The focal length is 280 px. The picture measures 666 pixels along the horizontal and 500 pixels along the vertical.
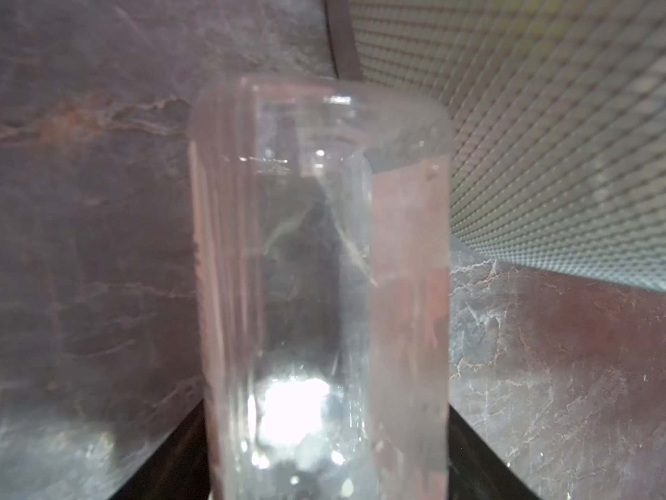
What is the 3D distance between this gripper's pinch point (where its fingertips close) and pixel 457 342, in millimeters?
98

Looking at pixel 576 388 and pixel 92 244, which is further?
pixel 576 388

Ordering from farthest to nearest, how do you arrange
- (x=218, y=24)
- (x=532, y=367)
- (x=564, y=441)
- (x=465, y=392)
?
(x=564, y=441) > (x=532, y=367) > (x=465, y=392) > (x=218, y=24)

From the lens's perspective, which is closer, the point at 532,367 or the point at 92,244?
the point at 92,244

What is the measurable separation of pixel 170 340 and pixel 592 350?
296mm

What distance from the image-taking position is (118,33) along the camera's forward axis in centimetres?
8.2

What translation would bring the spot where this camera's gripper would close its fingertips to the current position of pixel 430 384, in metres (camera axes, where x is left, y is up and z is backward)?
(-0.056, -0.017, -0.059)

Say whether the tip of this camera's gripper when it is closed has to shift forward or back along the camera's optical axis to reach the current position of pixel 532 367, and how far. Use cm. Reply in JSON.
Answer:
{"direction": "forward", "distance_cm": 9.9}

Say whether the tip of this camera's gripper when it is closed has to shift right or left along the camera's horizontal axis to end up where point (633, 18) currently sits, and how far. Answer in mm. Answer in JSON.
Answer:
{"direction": "right", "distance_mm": 55}

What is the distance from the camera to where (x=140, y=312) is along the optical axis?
0.090m

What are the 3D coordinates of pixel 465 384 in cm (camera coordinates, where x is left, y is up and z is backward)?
(-7.5, -7.2, -16.4)

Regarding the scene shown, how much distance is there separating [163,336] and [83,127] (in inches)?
2.56

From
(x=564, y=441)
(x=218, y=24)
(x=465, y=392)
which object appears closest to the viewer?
(x=218, y=24)

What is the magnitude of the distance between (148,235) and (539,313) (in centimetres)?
22.7

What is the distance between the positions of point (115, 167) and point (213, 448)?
0.084 meters

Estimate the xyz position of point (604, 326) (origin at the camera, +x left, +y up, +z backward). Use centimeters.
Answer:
(-21.8, -5.8, -23.5)

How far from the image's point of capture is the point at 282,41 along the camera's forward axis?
104 millimetres

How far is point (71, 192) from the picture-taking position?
0.080 metres

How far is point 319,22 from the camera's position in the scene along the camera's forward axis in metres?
0.110

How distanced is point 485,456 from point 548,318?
17.2 centimetres

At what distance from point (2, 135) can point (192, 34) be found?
60mm

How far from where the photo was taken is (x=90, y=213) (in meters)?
0.082

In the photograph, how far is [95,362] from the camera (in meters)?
0.085

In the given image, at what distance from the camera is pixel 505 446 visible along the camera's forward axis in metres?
0.187

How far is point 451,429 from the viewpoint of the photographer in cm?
7.6

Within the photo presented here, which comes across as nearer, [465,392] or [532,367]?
[465,392]

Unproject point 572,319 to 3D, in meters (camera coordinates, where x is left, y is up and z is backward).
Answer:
(-0.175, -0.048, -0.213)
